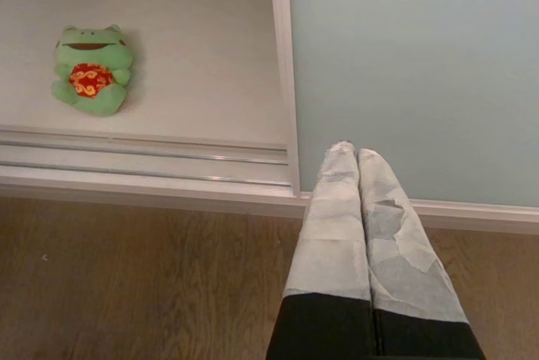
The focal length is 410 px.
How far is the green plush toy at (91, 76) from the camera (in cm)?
74.7
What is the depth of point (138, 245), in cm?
71.1
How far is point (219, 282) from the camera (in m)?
0.688
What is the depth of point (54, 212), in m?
0.734
